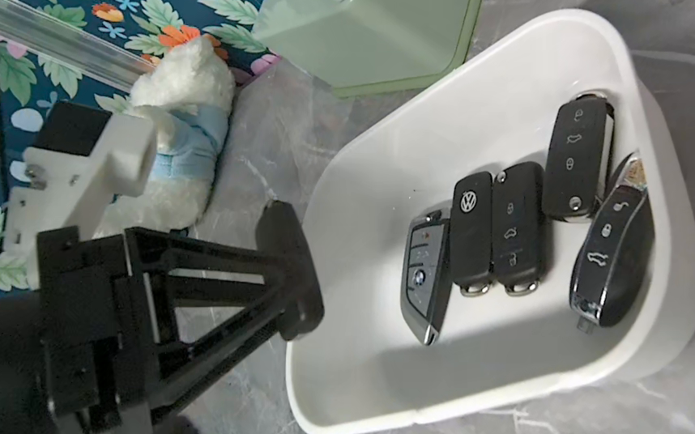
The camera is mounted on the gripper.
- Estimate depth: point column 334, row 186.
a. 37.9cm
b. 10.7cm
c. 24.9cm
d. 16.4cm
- a. 37.9cm
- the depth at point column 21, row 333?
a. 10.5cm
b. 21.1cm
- b. 21.1cm
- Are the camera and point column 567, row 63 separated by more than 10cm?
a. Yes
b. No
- a. Yes
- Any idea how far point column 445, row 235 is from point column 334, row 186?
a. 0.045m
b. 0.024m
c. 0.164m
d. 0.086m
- d. 0.086m
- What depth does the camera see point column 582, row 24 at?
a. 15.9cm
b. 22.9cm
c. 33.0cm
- b. 22.9cm
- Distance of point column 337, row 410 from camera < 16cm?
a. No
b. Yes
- a. No
